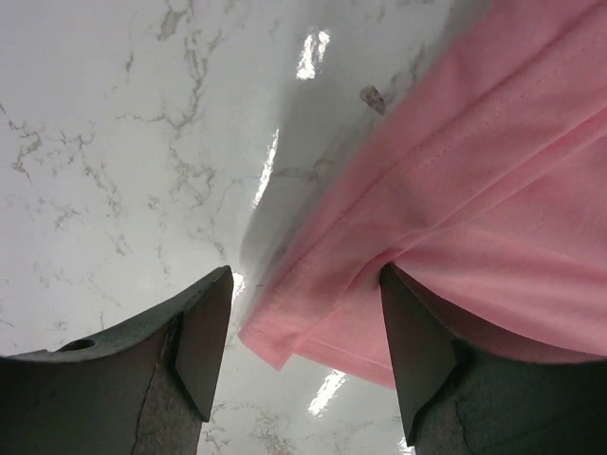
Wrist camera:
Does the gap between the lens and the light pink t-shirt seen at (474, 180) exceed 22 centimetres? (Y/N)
N
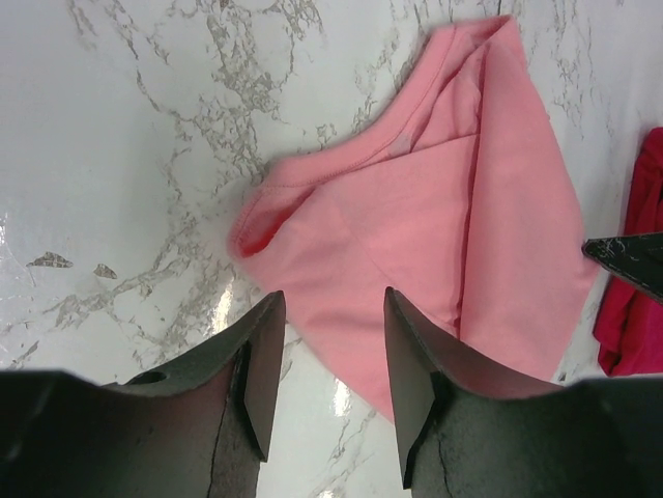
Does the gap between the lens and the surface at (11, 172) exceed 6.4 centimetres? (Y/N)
Y
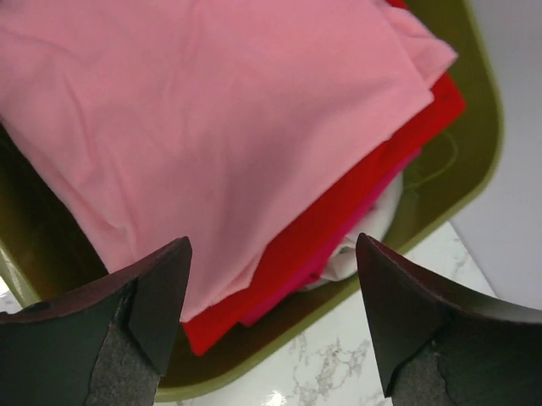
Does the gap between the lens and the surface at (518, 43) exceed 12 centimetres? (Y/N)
Y
